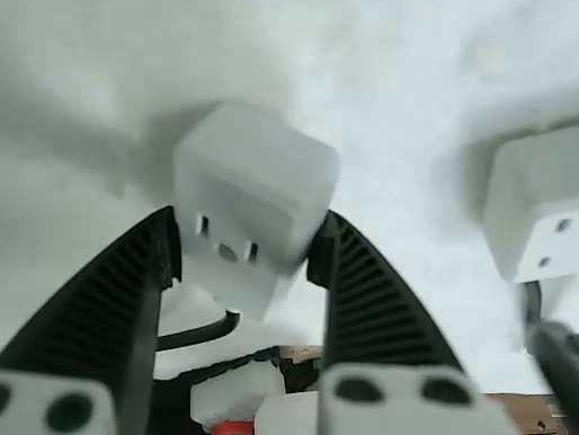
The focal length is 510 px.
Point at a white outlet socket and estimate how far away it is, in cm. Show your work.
Location: (255, 189)
Opposite edges: (172, 172), (310, 241)
Span in the image = sqrt((310 - 172)^2 + (241 - 172)^2) = 154 px
Physical span ≈ 3.6 cm
Depth = focal length * physical span / span in the image = 510 * 3.6 / 154 = 11.9 cm
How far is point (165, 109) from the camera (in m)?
0.117
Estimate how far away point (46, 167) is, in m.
0.129
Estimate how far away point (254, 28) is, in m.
0.101
